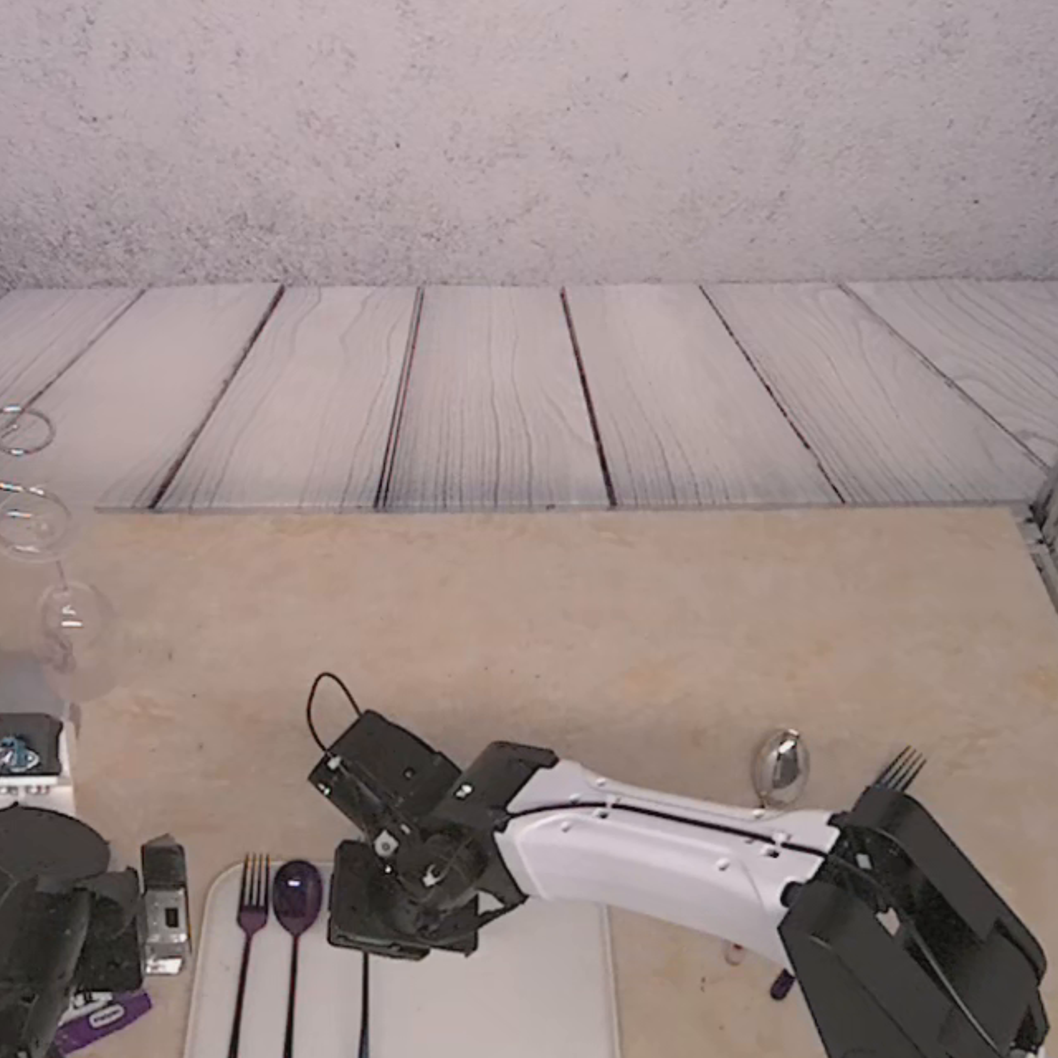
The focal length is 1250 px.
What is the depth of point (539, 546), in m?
1.221
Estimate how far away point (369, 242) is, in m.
1.048
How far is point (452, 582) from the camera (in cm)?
118.8
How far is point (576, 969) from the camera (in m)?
0.908
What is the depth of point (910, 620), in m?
1.154
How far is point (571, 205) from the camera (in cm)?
102.3
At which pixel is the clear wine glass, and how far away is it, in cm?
(85, 645), 95.7 cm
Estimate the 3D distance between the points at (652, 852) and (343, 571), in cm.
64.5
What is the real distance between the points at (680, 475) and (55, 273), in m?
0.619
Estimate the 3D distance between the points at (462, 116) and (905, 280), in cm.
41.3
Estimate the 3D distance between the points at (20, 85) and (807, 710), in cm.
81.7
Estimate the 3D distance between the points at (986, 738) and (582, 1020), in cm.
44.8
